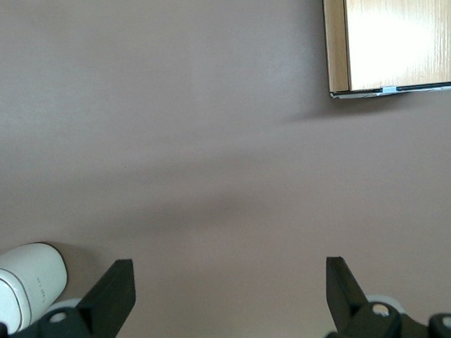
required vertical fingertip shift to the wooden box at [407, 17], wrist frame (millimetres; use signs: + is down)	-190
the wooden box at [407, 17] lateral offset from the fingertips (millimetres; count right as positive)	221
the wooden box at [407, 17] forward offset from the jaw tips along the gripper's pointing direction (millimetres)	321
